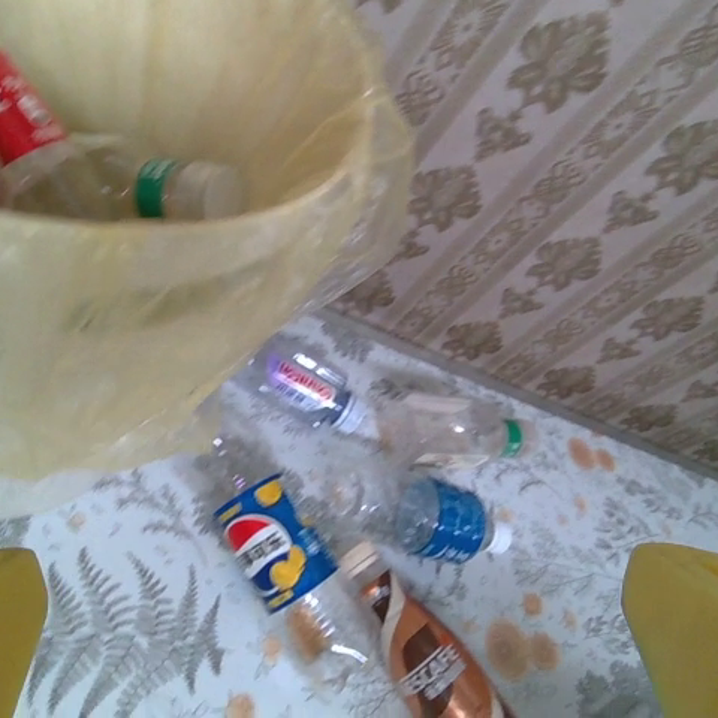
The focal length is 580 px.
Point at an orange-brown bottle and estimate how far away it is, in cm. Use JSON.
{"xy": [442, 681], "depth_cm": 38.6}
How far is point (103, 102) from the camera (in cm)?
35.8
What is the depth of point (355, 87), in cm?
23.7
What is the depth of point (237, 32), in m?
0.306
